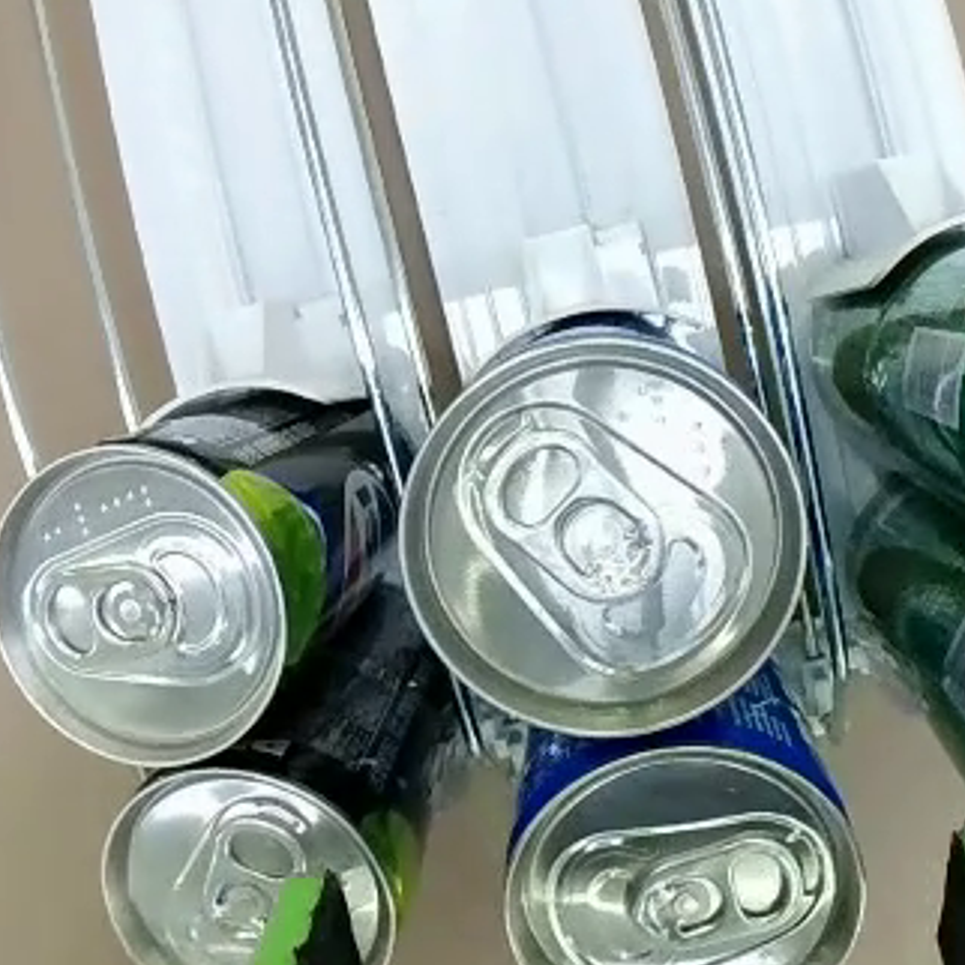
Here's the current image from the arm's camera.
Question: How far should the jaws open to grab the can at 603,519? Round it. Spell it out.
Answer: Five centimetres

